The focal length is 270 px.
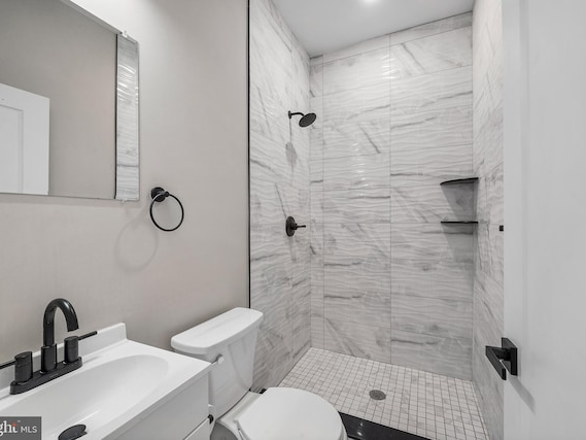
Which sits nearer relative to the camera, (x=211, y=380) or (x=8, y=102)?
(x=8, y=102)

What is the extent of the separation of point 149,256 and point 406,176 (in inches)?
73.0

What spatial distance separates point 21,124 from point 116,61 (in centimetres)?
38

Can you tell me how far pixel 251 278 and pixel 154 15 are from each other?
51.7 inches

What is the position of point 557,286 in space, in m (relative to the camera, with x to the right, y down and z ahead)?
(0.40, 0.10, 0.40)

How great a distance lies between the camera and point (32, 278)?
2.52 feet

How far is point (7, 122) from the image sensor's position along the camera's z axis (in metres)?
0.74

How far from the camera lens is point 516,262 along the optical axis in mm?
547

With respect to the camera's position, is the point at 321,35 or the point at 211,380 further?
the point at 321,35

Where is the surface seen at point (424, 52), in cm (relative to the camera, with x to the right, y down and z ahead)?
(102, -129, 206)

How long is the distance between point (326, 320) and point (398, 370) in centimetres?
67

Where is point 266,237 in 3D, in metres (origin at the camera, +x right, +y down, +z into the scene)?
(-0.17, 0.12, 1.80)

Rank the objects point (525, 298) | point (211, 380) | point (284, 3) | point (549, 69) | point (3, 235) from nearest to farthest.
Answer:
1. point (549, 69)
2. point (525, 298)
3. point (3, 235)
4. point (211, 380)
5. point (284, 3)

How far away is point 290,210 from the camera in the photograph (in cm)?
213

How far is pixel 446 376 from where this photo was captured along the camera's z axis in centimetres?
201

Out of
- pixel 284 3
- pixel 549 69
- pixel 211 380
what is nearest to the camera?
pixel 549 69

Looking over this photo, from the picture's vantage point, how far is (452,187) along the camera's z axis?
1.97 metres

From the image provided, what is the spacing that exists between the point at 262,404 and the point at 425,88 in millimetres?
2310

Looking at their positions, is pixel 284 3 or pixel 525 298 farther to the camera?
pixel 284 3

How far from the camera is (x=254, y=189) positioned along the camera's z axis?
168 cm

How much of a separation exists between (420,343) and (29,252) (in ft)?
7.68

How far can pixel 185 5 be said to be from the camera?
1.23 m

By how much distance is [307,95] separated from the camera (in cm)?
245
